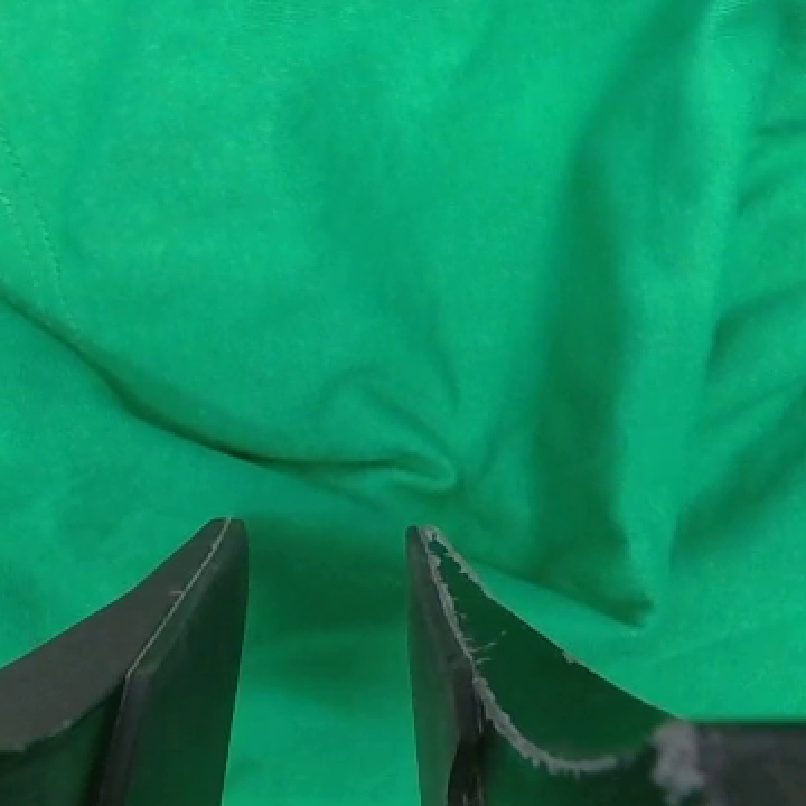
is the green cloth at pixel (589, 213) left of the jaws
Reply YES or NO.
NO

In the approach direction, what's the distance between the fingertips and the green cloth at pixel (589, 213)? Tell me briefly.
The green cloth at pixel (589, 213): 68 mm.

